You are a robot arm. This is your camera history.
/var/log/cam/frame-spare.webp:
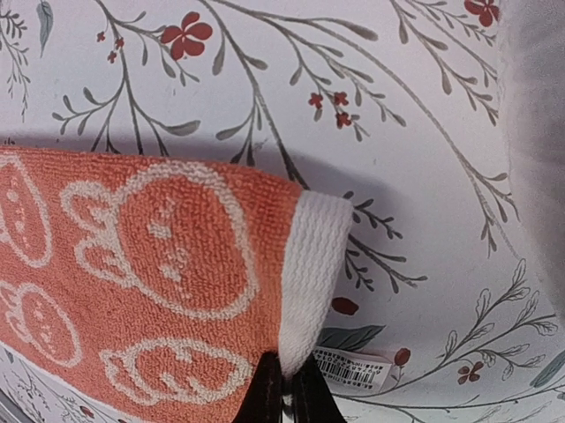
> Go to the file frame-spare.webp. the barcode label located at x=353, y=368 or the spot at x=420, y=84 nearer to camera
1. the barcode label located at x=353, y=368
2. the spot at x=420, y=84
2
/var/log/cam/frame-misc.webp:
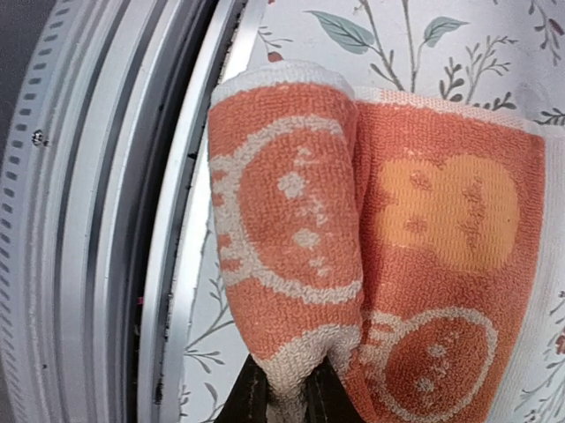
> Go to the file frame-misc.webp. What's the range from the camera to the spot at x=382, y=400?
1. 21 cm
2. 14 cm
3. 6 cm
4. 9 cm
4
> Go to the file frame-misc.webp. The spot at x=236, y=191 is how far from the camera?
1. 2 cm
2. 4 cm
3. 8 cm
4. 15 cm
3
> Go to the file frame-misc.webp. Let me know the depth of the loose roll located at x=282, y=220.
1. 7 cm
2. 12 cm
1
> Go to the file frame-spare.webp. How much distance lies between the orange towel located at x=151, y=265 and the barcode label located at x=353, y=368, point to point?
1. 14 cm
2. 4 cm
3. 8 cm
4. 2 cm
3
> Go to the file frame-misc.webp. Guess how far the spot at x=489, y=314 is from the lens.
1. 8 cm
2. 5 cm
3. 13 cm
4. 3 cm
1
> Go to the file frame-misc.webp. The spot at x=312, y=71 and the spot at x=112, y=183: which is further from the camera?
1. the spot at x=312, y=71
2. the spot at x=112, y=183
2
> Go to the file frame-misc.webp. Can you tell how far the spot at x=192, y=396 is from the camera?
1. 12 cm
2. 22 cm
1
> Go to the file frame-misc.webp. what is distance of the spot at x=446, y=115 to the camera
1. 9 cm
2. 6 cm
1
